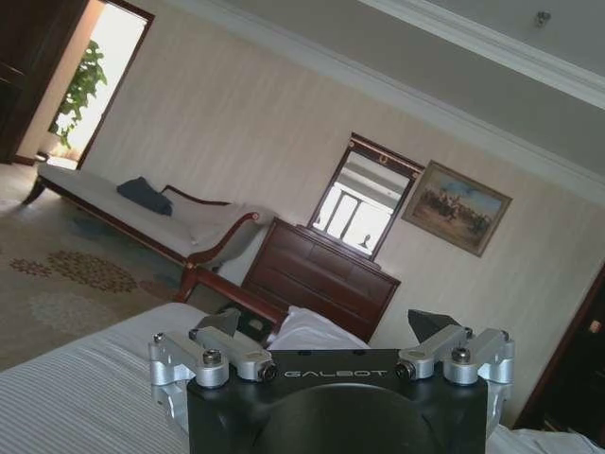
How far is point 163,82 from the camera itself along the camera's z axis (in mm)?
3631

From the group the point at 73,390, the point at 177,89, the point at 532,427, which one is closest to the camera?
the point at 73,390

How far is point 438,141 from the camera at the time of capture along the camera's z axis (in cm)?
338.0

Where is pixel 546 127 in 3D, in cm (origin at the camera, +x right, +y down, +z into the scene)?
(187.8, -81.7, 286.6)

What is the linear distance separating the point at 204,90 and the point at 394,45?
1819 millimetres

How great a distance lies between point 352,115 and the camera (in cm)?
345.9

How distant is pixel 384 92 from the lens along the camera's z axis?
3429mm

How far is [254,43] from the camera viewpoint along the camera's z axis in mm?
3548

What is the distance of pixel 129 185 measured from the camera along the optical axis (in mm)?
3296

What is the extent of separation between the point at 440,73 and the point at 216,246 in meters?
2.19

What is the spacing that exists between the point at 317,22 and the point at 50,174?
8.195 feet

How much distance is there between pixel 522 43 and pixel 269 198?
225.0cm

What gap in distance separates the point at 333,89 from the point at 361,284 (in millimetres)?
1825

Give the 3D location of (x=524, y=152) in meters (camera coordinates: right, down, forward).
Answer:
(1.958, -0.712, 3.299)

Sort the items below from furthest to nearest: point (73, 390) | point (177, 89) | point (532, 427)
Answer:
point (177, 89)
point (532, 427)
point (73, 390)

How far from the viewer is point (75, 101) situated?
4438mm

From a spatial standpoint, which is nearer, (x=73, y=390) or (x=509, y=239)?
(x=73, y=390)

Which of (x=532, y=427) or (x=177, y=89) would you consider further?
(x=177, y=89)

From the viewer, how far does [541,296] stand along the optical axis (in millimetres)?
3281

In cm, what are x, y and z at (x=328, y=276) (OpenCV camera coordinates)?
(19.8, 35.2, 300.7)

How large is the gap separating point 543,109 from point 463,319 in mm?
1818

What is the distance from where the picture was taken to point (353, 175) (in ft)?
11.21
